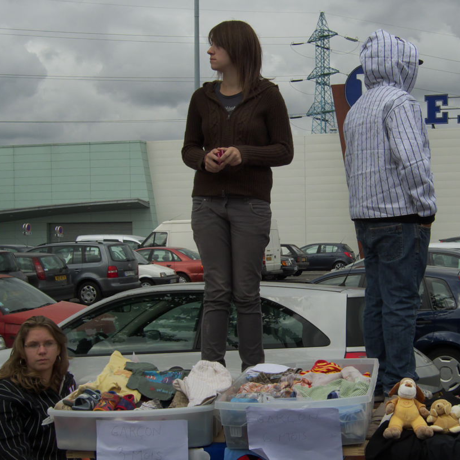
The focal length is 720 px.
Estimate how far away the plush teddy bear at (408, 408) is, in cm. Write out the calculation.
Endpoints: (399, 381), (399, 437)
Real size ≈ 22.3 cm
Apparent size = 437 - 381 = 56 px
Distance from the camera = focal length × real size / apparent size = 720 × 22.3 / 56 = 286.7 cm
